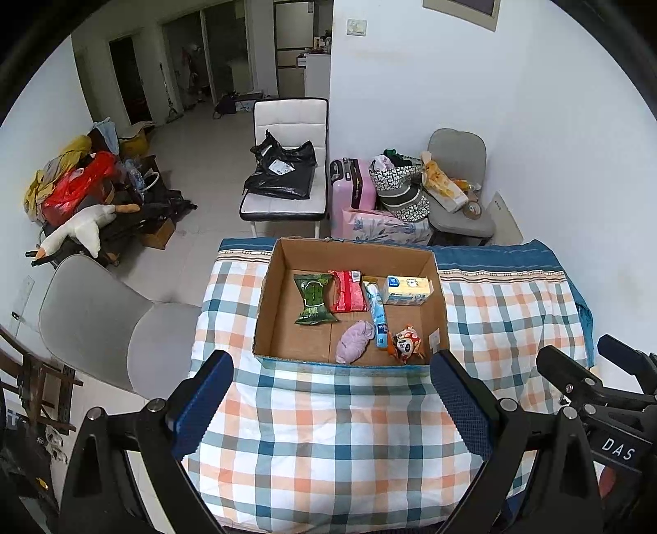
Question: At what distance from the camera does pixel x=292, y=103 appear? (in inches) Return JSON.
Answer: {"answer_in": 42.2}

Question: What's the depth to pixel x=316, y=296? (in inches) Return JSON.
Answer: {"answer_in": 20.1}

Question: Are the camera and the green packet more than 30 inches apart? Return JSON.
Answer: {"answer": false}

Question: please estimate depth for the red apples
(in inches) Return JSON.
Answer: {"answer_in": null}

